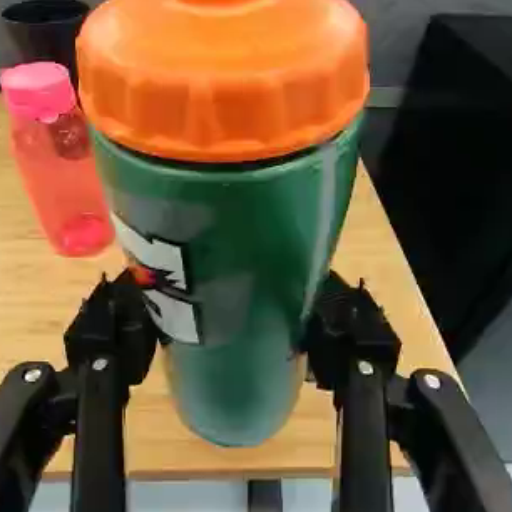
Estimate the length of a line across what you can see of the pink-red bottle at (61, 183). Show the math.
Physical span: about 18.1 cm
Endpoints: (31, 64), (79, 255)
Span in pixels = sqrt((79 - 31)^2 + (255 - 64)^2) = 197 px
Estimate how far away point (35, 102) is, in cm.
29.3
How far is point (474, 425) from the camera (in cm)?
10.8
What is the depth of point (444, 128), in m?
0.639
